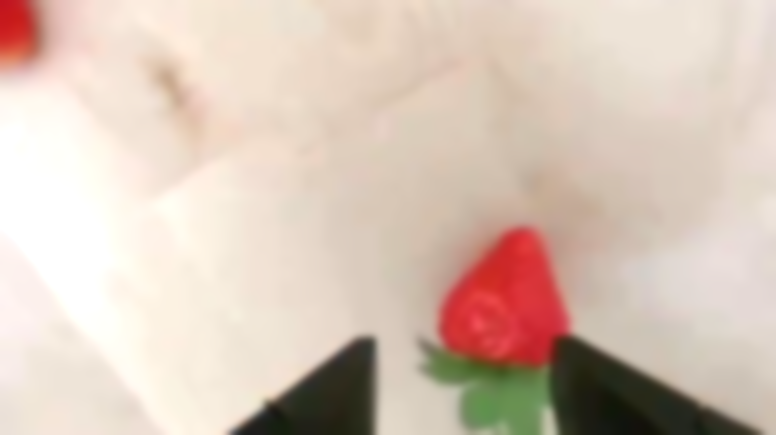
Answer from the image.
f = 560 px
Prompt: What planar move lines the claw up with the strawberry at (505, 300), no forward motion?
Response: Right by 0.012 metres, up by 0.002 metres.

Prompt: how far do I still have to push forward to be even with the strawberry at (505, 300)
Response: 0.023 metres.

